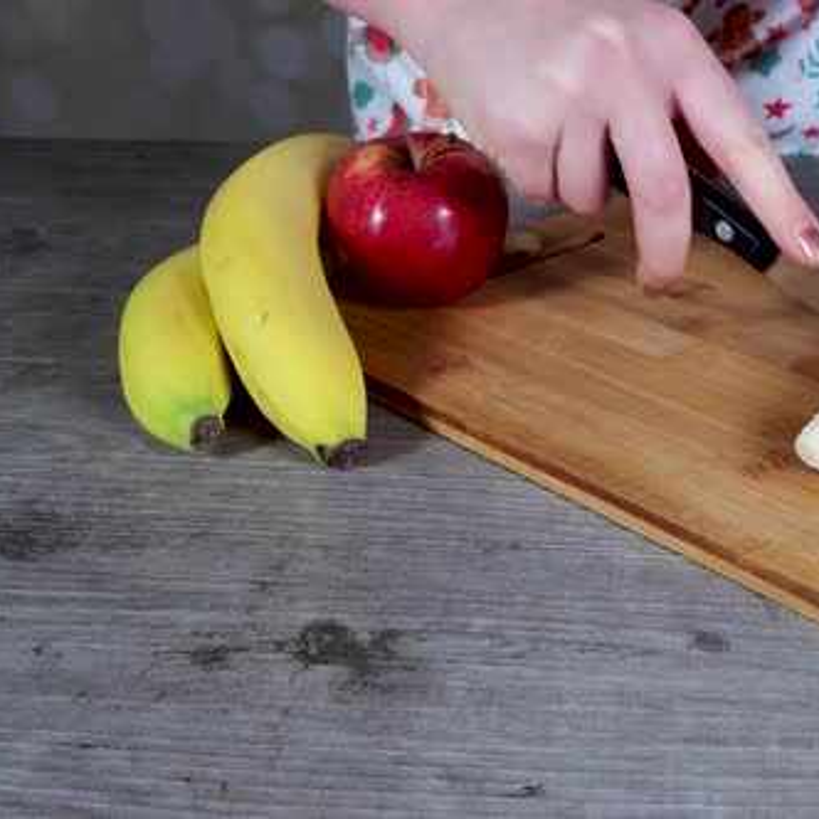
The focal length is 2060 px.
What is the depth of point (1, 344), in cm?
87.7
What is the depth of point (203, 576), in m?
0.70
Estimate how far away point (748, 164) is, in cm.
75.0
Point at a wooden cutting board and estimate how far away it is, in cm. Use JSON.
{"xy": [741, 415], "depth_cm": 78.6}
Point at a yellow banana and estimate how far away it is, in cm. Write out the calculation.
Position in the image: (284, 297)
Edges: (257, 154), (319, 460)
Size in pixels = √((319 − 257)² + (460 − 154)²) = 312 px
Physical size ≈ 11.7 cm
Distance from the camera = focal length × physical size ÷ size in pixels = 2060 × 11.7 ÷ 312 = 77.2 cm
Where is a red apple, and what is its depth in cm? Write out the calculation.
Position in the image: (415, 220)
Edges: (324, 228), (506, 210)
Size in pixels = √((506 − 324)² + (228 − 210)²) = 183 px
Physical size ≈ 7.7 cm
Distance from the camera = focal length × physical size ÷ size in pixels = 2060 × 7.7 ÷ 183 = 86.7 cm
